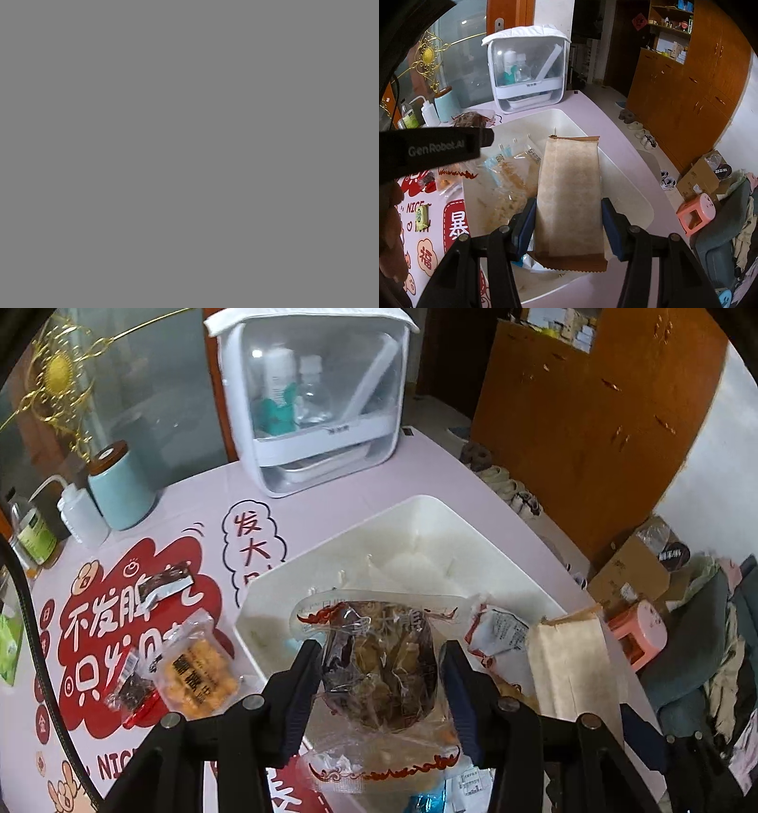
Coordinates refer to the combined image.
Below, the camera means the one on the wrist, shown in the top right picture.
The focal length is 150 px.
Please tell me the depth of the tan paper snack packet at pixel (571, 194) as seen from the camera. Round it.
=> 12 cm
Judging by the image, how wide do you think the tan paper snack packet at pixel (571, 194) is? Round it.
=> 5 cm
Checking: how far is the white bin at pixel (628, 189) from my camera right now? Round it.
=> 22 cm
